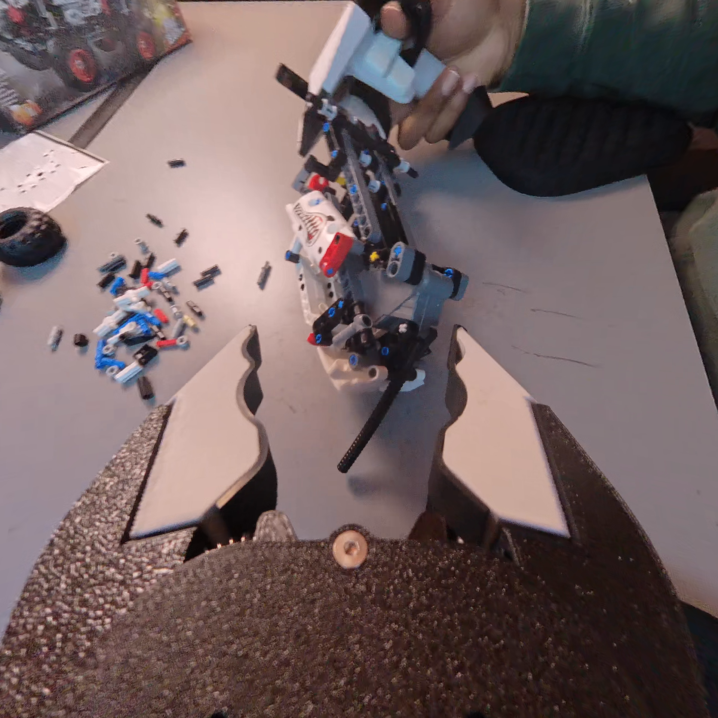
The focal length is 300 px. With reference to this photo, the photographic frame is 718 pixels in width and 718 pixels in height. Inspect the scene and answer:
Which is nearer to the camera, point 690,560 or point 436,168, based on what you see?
point 690,560

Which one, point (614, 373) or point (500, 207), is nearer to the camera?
point (614, 373)

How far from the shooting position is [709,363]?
20.1 centimetres

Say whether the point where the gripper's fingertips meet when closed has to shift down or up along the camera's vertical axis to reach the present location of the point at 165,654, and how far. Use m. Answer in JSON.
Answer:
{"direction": "down", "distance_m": 0.054}

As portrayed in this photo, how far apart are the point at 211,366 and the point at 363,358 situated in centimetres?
7.5

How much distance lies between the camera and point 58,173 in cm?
31.7

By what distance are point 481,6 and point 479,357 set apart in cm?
28.5

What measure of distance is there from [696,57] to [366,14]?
27.8cm

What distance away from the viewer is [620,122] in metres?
0.276

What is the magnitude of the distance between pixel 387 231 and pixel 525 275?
0.459 ft

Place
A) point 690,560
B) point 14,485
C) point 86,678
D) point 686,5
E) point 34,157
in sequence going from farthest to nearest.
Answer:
point 34,157, point 686,5, point 14,485, point 690,560, point 86,678

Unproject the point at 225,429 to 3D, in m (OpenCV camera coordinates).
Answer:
(-0.036, 0.019, 0.080)

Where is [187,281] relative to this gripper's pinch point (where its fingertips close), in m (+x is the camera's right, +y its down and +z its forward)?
(-0.146, -0.052, 0.103)

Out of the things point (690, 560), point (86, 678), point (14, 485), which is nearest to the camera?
point (86, 678)

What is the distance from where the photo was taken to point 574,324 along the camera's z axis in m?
0.218

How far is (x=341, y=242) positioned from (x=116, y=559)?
13.5cm

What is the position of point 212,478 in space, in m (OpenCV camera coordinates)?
(-0.033, 0.027, 0.068)

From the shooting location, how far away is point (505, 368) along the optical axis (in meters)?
0.207

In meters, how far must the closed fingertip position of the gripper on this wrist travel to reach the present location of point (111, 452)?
0.186

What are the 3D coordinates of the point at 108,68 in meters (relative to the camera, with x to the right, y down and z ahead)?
(-0.317, -0.369, 0.382)

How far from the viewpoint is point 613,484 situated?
0.174 m

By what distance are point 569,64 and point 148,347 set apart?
418 millimetres

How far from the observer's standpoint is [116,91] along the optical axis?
1.281 ft

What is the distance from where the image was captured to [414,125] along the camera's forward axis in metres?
0.253

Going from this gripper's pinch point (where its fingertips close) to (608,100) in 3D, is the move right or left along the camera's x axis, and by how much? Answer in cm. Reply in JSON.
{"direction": "right", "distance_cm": 23.9}

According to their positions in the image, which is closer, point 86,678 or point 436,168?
point 86,678

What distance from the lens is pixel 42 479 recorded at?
0.636ft
